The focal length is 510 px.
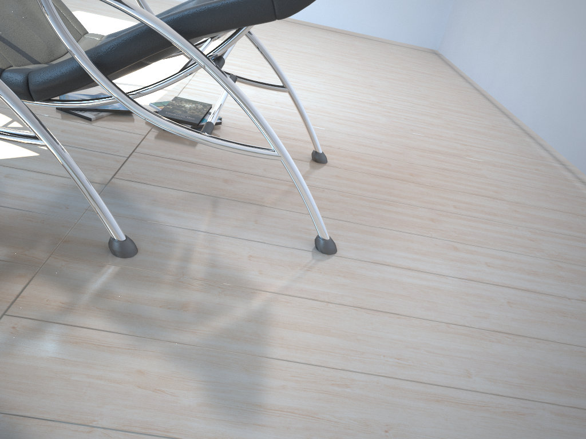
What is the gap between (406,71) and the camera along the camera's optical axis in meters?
4.67

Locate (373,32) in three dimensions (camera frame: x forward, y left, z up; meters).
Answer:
(5.94, -0.94, 2.19)

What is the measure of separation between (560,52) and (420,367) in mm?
2922

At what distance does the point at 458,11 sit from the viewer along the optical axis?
5.53 meters

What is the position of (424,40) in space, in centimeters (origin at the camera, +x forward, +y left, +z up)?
(597, -154, 211)

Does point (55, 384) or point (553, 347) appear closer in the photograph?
point (55, 384)

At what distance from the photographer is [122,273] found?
136 centimetres

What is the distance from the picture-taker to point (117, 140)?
208 centimetres

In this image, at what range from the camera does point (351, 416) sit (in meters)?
1.10

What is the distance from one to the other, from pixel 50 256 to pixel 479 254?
143 cm

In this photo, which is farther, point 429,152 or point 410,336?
point 429,152

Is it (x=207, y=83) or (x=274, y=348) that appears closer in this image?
(x=274, y=348)

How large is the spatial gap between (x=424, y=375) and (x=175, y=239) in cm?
81

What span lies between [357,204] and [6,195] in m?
1.23

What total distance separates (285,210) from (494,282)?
76cm

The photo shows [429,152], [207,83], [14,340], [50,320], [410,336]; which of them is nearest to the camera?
[14,340]

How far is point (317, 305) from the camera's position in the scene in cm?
141

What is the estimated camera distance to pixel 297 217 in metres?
1.82

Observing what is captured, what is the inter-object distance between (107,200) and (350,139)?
1417 mm

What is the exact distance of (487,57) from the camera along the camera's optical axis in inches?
177

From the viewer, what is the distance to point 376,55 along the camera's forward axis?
5.10 meters

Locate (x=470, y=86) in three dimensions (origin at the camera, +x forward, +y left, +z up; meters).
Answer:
(4.70, -1.65, 1.24)

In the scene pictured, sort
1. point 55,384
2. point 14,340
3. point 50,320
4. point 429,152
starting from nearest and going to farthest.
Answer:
1. point 55,384
2. point 14,340
3. point 50,320
4. point 429,152
